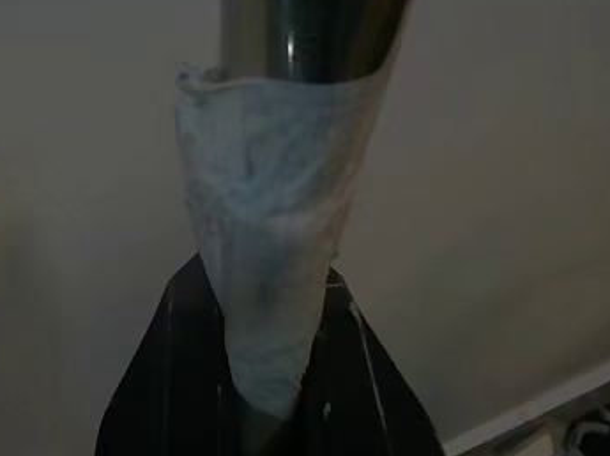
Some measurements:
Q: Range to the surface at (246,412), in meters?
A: It's roughly 0.076 m from the lens.
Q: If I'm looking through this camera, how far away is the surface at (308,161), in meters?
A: Estimated at 0.062 m.
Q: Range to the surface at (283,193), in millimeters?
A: Somewhere near 63 mm.
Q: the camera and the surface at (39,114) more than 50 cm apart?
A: nope
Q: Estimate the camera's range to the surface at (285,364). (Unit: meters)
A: Looks like 0.074 m.
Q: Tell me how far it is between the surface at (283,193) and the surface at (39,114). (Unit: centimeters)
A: Roughly 22.0 cm.
